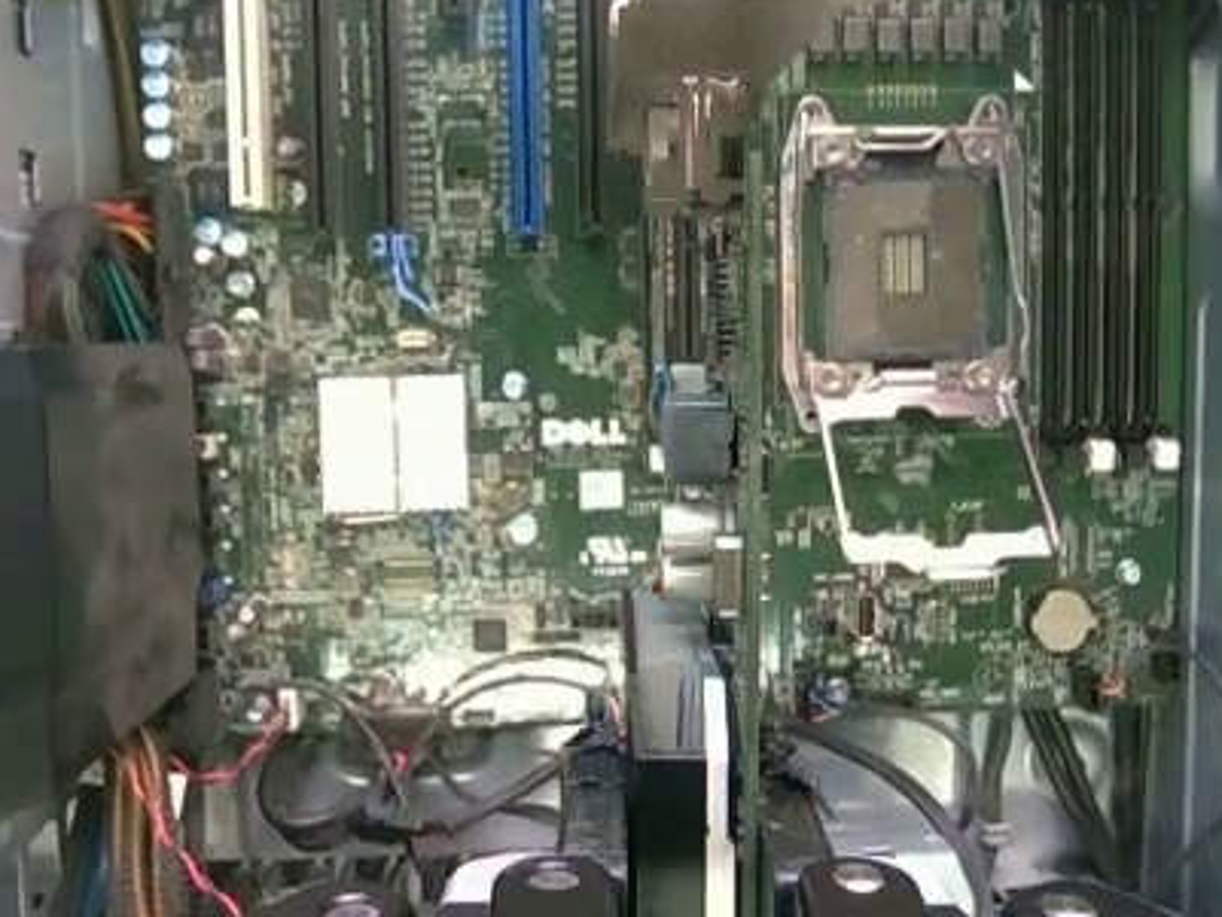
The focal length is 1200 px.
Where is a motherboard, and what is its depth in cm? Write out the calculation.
Position in the image: (806, 357)
Endpoints: (161, 229), (1182, 201)
Size in pixels = sqrt((1182 - 161)**2 + (229 - 201)**2) = 1021 px
Real size ~ 31.1 cm
Distance from the camera = focal length * real size / size in pixels = 1200 * 31.1 / 1021 = 36.6 cm
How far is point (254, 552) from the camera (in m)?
0.37
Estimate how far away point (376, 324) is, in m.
0.37
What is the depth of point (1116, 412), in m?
0.38
